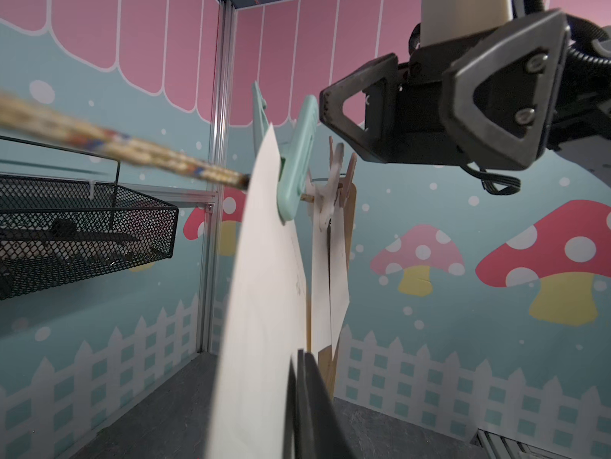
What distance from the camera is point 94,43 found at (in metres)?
0.410

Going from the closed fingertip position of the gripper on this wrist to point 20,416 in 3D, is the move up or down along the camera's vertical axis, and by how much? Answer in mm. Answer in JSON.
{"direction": "down", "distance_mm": 220}

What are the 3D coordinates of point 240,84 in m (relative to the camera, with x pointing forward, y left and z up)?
(0.708, 0.186, 0.387)

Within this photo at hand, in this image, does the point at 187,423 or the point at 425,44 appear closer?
the point at 425,44

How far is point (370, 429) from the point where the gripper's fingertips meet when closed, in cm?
60.8

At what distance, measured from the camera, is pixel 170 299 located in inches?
25.45

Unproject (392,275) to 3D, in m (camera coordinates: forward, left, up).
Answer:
(0.642, -0.209, -0.104)

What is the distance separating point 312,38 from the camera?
0.646 metres

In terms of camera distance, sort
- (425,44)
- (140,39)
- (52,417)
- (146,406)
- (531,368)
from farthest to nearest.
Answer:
(531,368) > (146,406) > (140,39) > (52,417) > (425,44)

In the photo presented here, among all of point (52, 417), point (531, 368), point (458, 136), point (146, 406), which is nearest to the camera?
point (458, 136)

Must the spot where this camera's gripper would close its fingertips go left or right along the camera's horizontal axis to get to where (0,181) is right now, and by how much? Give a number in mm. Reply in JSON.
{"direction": "left", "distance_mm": 375}

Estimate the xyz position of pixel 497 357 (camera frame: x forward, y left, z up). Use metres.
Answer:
(0.597, -0.418, -0.262)

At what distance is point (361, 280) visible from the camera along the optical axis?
2.171 ft

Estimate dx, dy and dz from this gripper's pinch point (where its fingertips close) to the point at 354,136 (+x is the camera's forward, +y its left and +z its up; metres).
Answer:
(0.058, -0.035, 0.100)

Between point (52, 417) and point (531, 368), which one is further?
point (531, 368)

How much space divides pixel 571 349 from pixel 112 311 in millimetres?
935

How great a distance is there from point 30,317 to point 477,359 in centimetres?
85.4

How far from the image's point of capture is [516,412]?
0.596 meters

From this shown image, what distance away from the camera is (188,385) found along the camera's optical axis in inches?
23.77

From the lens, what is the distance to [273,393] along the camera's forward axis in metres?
0.067

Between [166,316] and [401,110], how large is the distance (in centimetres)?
68.9

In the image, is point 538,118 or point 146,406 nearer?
point 538,118

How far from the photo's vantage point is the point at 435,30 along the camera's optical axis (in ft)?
0.575

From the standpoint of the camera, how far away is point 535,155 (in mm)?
138

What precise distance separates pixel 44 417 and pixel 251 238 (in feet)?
2.000

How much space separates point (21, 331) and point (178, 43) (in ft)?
1.995

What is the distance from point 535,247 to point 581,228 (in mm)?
82
